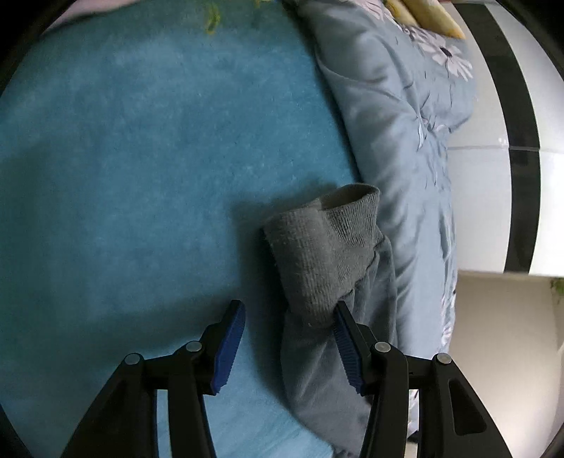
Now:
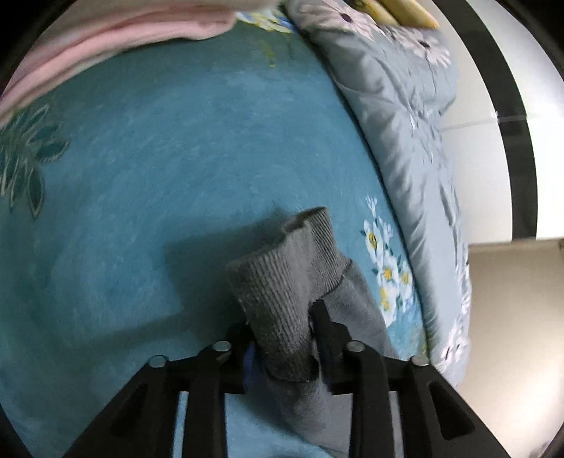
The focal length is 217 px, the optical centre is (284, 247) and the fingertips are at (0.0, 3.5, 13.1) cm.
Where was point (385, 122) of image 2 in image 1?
[382, 124]
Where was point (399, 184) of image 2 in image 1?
[388, 215]
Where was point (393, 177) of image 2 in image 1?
[381, 203]
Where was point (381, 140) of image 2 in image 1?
[373, 148]
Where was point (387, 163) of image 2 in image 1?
[377, 181]
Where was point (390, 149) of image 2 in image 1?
[384, 162]
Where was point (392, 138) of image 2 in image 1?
[390, 148]
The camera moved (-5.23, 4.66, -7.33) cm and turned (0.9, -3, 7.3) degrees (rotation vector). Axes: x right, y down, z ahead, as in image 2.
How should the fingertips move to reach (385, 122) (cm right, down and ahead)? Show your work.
Match in image 1: (382, 124)
Lens distortion: too large to triangulate
Estimated depth ≈ 23.7 cm
Right of the camera ≈ 13.7 cm
Down from the camera ≈ -17.1 cm
Offset = (right, down, depth) − fingertips = (13.7, -17.1, 23.7) − (0.0, 3.5, 13.1) = (13.7, -20.6, 10.6) cm
Between the fingers? no
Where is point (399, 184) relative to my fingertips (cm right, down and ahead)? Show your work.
Match in image 1: (388, 215)
Lens distortion: too large to triangulate
Estimated depth ≈ 28.1 cm
Right of the camera ≈ 17.1 cm
Down from the camera ≈ -9.3 cm
Offset = (right, down, depth) − fingertips = (17.1, -9.3, 28.1) − (0.0, 3.5, 13.1) = (17.1, -12.8, 15.0) cm
Between the fingers? no
